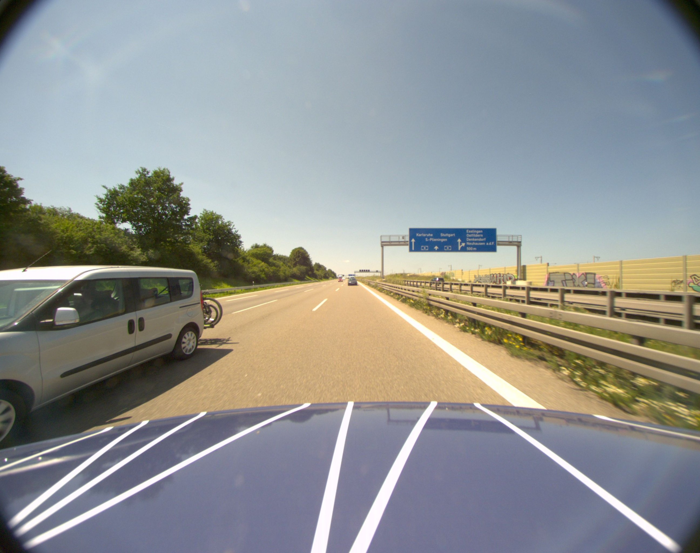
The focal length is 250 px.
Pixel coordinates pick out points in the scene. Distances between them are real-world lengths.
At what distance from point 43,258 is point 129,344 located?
2026 cm

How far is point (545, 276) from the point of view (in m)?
36.4

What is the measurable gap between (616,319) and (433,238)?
35663 mm

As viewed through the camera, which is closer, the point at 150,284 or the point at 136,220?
the point at 150,284

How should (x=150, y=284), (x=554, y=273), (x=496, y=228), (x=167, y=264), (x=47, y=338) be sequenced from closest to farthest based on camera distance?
(x=47, y=338) < (x=150, y=284) < (x=167, y=264) < (x=554, y=273) < (x=496, y=228)

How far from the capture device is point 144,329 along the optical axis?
3.87 metres

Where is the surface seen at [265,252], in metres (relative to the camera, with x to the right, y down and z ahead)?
(-20.05, -6.21, 57.67)

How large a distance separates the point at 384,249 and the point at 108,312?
38007 millimetres

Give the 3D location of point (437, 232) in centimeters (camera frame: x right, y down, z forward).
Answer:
(1404, -758, 3989)

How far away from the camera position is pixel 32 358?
8.29 ft

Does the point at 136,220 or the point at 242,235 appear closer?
the point at 136,220

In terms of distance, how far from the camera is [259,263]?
1988 inches

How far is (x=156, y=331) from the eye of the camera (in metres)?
4.11

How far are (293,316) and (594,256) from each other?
80258 millimetres

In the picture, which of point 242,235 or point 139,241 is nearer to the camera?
point 139,241

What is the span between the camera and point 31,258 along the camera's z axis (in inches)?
581

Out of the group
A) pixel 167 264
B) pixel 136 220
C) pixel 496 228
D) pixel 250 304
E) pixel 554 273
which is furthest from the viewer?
pixel 496 228

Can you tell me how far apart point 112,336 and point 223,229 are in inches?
1482

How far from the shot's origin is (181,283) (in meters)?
4.89

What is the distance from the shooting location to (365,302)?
1583 centimetres

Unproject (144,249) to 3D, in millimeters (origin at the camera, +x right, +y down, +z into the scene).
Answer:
(-20168, -2902, 24003)

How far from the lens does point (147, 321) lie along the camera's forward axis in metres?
3.99

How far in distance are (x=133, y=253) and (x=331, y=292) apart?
17.9 m
